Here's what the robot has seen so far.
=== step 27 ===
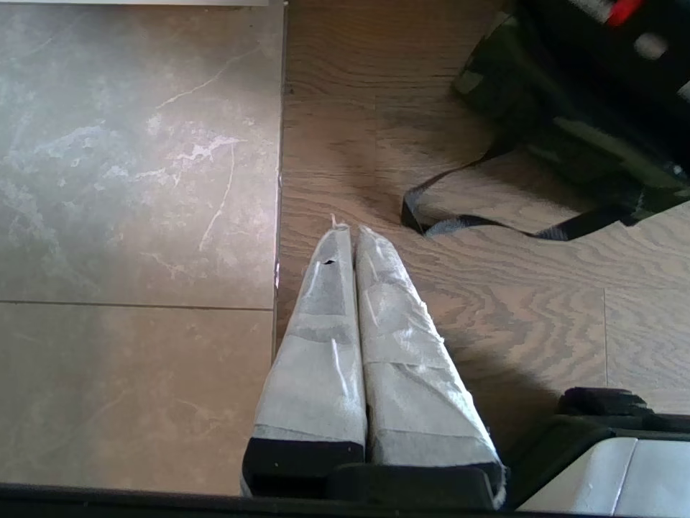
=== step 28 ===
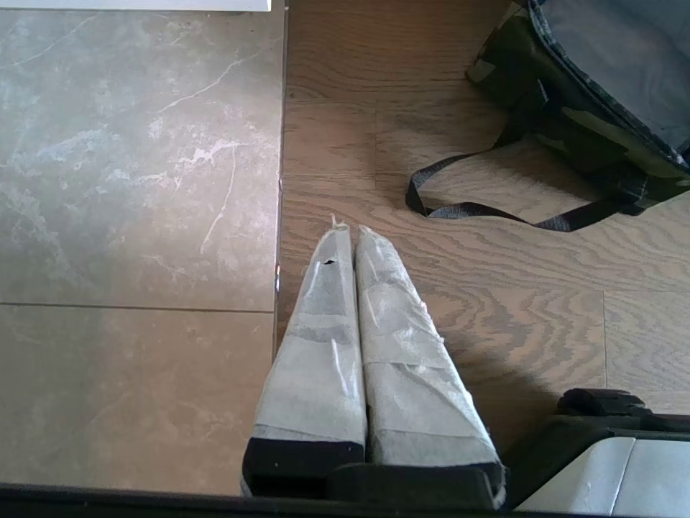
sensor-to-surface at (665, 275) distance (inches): 26.0
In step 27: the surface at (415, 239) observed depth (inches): 25.3
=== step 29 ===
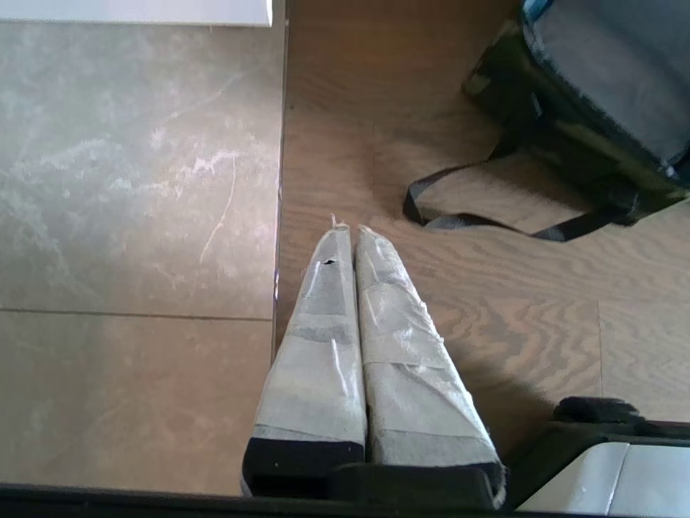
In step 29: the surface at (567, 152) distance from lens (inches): 23.3
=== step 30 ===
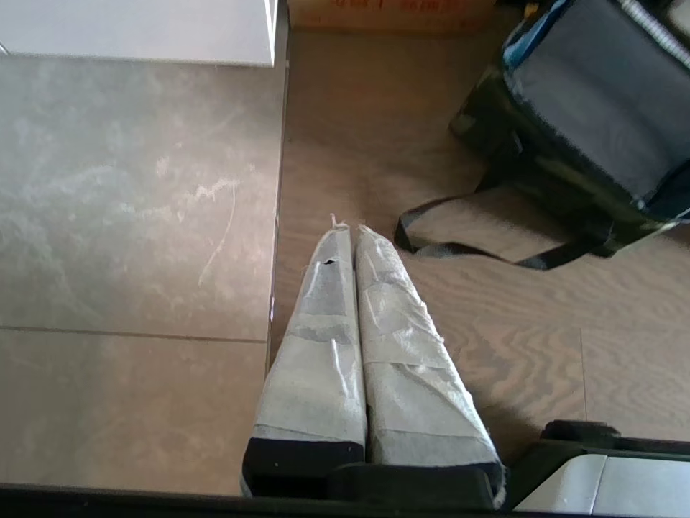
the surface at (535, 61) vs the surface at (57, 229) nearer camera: surface at (57, 229)
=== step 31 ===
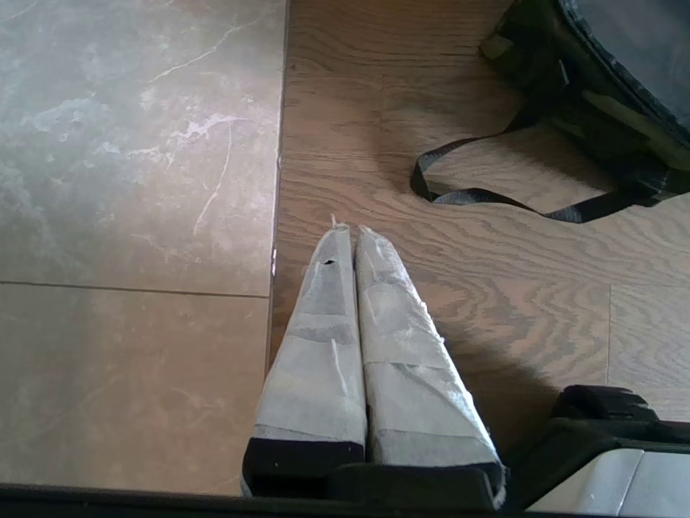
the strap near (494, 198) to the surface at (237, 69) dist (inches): 14.9
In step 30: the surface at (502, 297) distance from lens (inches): 27.1
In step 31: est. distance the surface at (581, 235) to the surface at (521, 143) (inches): 5.7
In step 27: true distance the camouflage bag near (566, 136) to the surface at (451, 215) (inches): 6.5
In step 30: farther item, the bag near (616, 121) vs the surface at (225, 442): bag near (616, 121)
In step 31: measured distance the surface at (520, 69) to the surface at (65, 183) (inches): 23.3
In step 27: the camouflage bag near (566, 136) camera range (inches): 23.0
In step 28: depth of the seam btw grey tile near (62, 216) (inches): 24.1
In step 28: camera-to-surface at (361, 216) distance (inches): 25.3
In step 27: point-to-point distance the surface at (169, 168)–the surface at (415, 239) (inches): 13.9
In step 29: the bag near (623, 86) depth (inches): 27.3
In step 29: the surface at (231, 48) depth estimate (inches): 26.9
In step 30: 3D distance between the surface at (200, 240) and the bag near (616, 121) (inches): 25.7
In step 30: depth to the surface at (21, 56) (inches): 27.8
